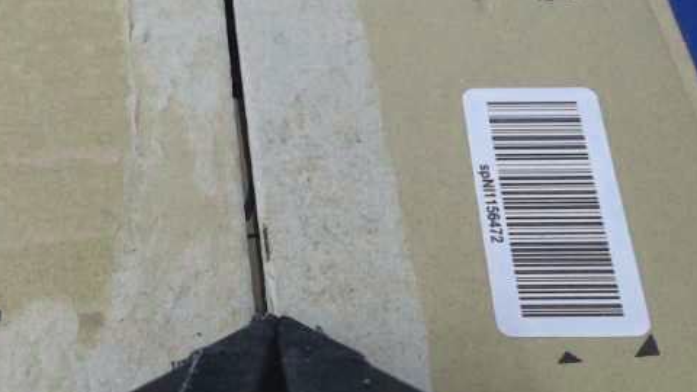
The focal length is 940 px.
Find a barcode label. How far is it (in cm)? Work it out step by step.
Location: (556, 202)
Edge pixels: (481, 224), (622, 203)
Apparent size = sqrt((622 - 481)**2 + (224 - 203)**2) = 143 px
Real size ~ 2.9 cm
Distance from the camera = focal length * real size / apparent size = 940 * 2.9 / 143 = 19.1 cm
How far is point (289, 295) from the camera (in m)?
0.171
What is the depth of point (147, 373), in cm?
16.6
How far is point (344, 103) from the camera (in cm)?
19.1
